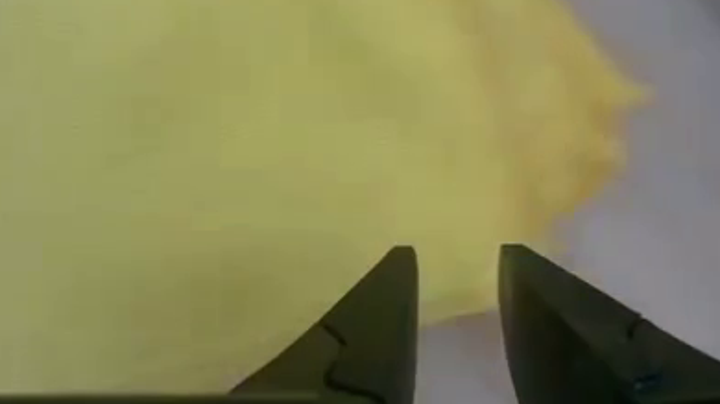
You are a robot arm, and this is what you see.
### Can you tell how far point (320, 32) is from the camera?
5.6 inches

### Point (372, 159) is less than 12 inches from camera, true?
yes

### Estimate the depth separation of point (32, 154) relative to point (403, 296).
2.1 inches

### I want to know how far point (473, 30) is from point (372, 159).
1.6 inches

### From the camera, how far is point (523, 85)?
5.9 inches

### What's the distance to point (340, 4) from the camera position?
5.6 inches

